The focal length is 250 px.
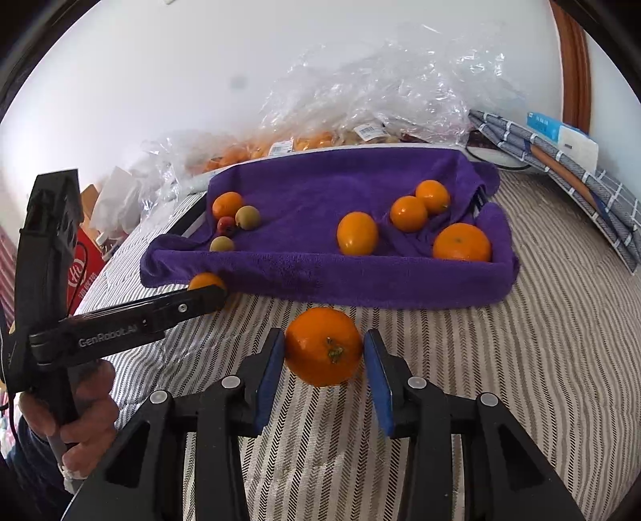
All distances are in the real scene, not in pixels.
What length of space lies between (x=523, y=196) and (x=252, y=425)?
339 millimetres

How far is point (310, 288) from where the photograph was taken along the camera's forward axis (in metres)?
0.167

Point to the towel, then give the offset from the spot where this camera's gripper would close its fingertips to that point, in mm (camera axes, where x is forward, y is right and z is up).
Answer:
(321, 184), offset (168, -6, 147)

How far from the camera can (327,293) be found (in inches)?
6.51

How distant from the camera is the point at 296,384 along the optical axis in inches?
5.34

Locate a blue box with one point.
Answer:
[544,126]

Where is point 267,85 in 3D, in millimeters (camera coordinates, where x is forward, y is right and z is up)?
(377, -115, 371)

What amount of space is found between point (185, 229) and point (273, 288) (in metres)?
0.178

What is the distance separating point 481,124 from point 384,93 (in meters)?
0.163

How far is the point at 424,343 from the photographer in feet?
0.449

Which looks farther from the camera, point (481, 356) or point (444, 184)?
point (444, 184)

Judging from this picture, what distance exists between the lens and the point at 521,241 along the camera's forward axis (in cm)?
17.3

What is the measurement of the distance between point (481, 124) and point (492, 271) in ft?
0.966

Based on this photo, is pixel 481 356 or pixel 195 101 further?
pixel 195 101

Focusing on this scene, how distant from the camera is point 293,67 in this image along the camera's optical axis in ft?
1.131

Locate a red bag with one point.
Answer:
[86,269]

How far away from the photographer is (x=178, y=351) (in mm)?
168

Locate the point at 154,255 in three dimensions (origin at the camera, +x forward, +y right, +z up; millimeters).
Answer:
(217, -181, 18)

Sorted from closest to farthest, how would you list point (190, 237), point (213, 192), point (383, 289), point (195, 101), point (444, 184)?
point (383, 289) → point (444, 184) → point (190, 237) → point (213, 192) → point (195, 101)

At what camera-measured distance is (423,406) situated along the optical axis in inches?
2.57
